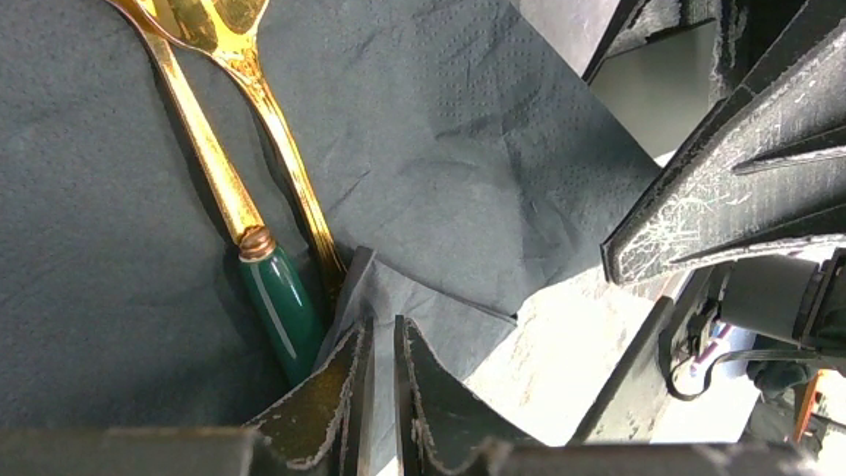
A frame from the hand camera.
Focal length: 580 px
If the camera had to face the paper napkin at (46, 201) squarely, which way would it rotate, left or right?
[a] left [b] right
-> [a]
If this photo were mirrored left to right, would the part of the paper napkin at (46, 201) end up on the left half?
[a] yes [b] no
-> [b]
